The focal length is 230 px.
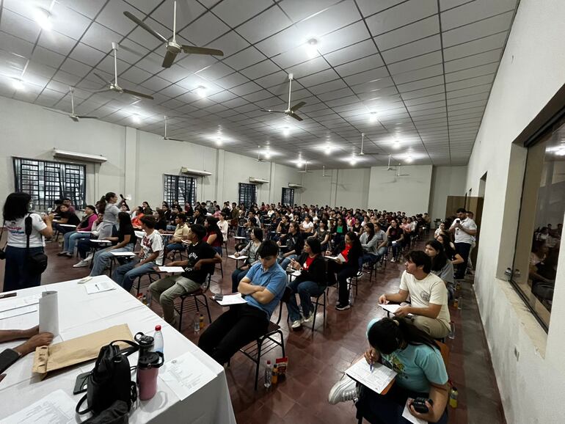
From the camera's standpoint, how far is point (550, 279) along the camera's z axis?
66.7 inches

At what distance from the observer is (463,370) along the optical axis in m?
2.40

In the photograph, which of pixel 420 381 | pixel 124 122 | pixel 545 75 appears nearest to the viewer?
pixel 420 381

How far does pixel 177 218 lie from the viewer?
6395 millimetres

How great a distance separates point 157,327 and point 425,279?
7.52 feet

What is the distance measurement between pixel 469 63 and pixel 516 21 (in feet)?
3.91

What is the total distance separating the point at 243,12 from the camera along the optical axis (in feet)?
9.93

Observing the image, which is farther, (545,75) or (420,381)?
(545,75)

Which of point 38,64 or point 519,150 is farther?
point 38,64

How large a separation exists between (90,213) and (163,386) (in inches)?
248

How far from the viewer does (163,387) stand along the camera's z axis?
3.51 ft

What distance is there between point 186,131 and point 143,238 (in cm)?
681

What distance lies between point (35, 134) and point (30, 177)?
1404 mm

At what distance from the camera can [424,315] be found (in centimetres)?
208

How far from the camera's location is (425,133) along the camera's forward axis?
7602mm

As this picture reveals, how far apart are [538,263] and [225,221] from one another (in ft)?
18.2

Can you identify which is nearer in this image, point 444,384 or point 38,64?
point 444,384

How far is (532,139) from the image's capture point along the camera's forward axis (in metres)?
2.34

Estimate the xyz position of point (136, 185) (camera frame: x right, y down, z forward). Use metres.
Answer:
(-6.15, -1.13, 9.55)

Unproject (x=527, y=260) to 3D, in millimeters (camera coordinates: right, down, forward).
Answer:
(2440, 478, 2260)

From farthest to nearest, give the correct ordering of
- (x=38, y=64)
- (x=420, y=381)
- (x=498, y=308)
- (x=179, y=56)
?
(x=38, y=64), (x=179, y=56), (x=498, y=308), (x=420, y=381)

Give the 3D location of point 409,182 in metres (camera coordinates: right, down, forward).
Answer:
(7.63, -1.79, 13.70)

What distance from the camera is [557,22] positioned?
155 centimetres
